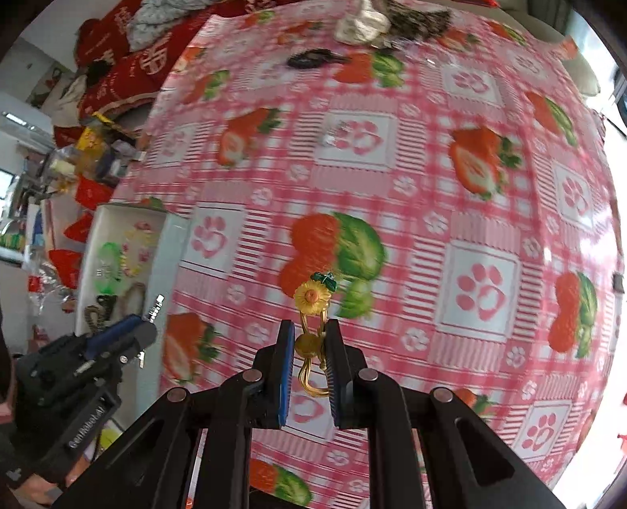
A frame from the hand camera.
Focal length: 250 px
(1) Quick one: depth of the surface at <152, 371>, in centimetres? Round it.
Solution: About 21 centimetres.
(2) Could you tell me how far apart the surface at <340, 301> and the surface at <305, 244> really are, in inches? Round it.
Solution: About 2 inches.
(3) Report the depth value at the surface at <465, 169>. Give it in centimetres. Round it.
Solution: About 19 centimetres.
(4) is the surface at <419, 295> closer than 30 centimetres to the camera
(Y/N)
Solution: Y.
